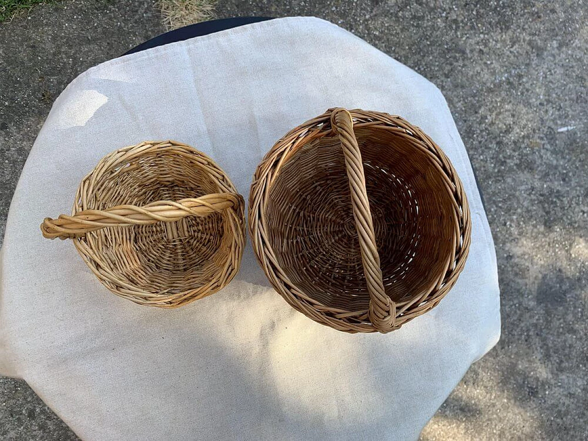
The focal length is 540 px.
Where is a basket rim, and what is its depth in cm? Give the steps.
Location: (269, 255)
Opposite edges: (255, 174), (461, 268)
Apparent span = sqrt((461 - 255)^2 + (268 - 174)^2) = 226 px
Real span: about 26.6 cm
Distance = focal length * real span / apparent span = 540 * 26.6 / 226 = 63.6 cm
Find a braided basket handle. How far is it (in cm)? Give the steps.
Location: (364, 223)
Opposite edges: (340, 108), (386, 332)
Apparent span = sqrt((386 - 340)^2 + (332 - 108)^2) = 229 px
Real span: about 24.8 cm
Distance = focal length * real span / apparent span = 540 * 24.8 / 229 = 58.5 cm
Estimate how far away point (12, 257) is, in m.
0.76
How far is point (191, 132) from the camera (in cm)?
78.8
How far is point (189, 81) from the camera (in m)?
0.79
